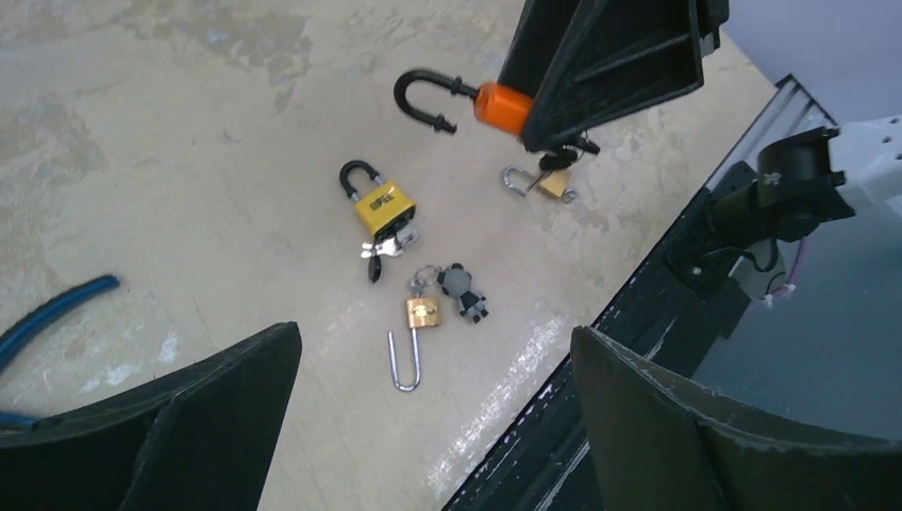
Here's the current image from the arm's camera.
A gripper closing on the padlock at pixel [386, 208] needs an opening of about 43 millimeters.
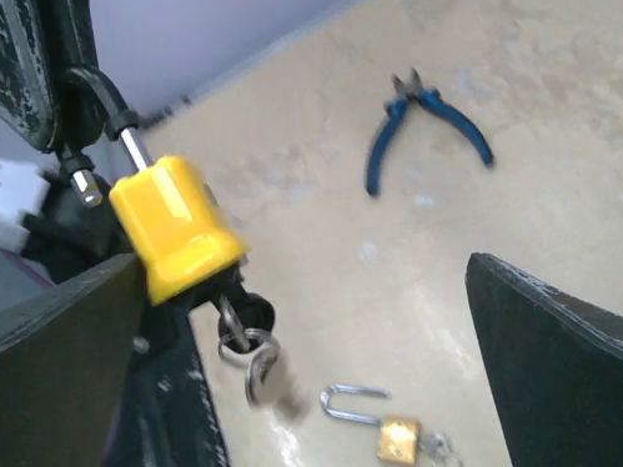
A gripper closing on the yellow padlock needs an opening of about 24 millimeters.
